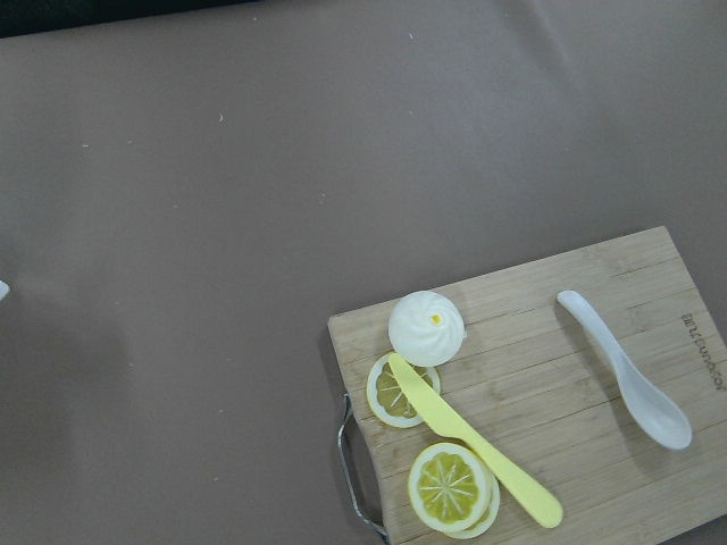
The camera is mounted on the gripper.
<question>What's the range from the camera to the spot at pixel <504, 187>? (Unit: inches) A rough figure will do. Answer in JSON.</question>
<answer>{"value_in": 20}</answer>
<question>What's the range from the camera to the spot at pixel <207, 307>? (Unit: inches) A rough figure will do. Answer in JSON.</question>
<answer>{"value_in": 17}</answer>
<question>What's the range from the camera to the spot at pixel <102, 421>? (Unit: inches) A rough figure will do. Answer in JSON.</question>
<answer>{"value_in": 15}</answer>
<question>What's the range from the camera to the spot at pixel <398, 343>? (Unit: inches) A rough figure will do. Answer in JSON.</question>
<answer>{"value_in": 16}</answer>
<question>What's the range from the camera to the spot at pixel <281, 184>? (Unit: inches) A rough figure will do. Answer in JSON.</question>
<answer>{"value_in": 19}</answer>
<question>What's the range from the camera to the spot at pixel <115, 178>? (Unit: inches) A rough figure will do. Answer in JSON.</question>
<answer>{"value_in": 18}</answer>
